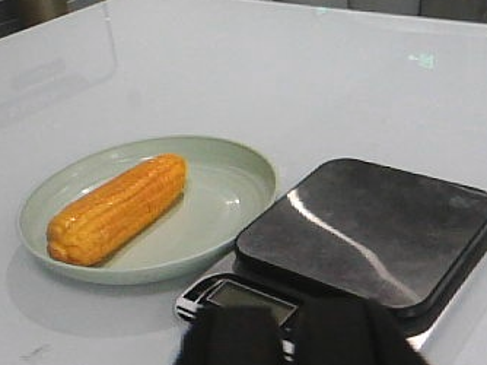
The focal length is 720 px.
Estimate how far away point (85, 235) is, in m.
0.492
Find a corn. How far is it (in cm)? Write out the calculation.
Location: (108, 216)
Opposite edges: (101, 186), (136, 234)
Size in pixels = sqrt((136 - 101)^2 + (234 - 186)^2) = 59 px
Physical size: about 4.4 cm
Depth = focal length * physical size / size in pixels = 720 * 4.4 / 59 = 53.7 cm
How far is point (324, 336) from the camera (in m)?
0.105
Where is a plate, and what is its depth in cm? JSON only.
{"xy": [232, 180], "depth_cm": 59.5}
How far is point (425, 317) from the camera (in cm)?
40.0
